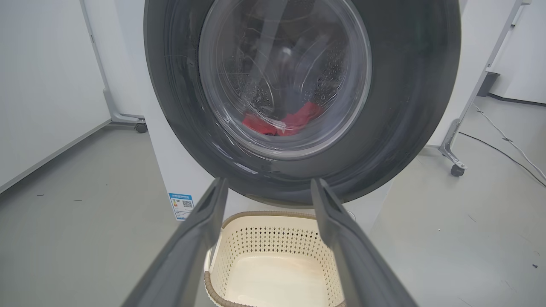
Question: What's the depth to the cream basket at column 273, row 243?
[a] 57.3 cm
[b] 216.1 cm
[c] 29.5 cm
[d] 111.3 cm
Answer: a

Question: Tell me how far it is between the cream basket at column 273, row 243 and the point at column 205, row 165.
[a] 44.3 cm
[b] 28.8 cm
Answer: b

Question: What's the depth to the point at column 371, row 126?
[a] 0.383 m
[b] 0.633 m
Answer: a

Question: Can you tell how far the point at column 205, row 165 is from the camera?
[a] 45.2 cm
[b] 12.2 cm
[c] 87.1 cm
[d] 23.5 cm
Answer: a

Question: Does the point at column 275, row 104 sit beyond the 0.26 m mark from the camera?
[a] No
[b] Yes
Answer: b

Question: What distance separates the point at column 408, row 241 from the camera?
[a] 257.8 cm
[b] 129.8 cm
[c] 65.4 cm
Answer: c

